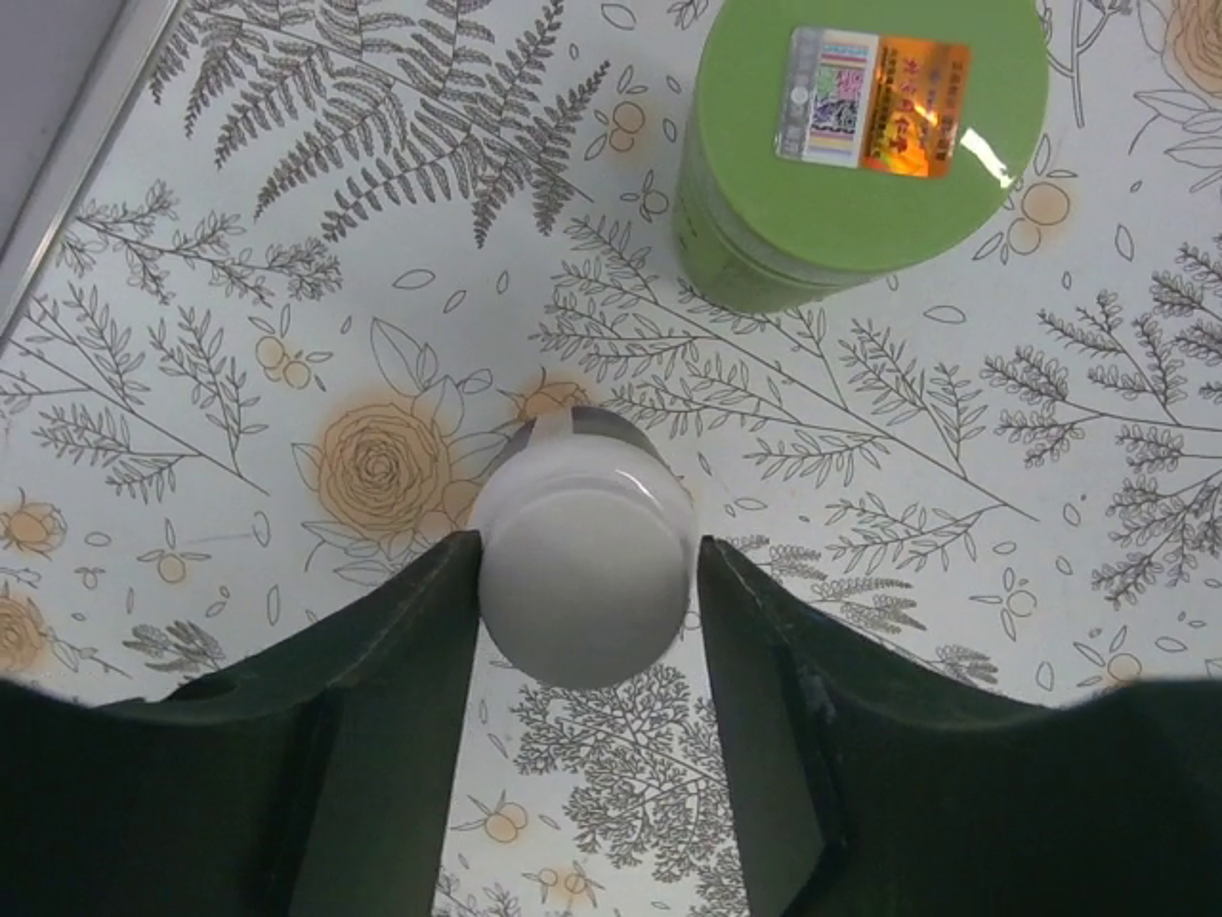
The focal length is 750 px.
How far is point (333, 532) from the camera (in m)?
0.23
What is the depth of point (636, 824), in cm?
23.7
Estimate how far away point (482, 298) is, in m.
0.22
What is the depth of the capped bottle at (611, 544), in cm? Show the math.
True size ≈ 4.1 cm
Edges: (481, 562), (697, 533)
Size in pixels = √((697 - 481)² + (562 - 533)²) = 218 px
Depth = focal length × true size / size in pixels = 750 × 4.1 / 218 = 14.1 cm
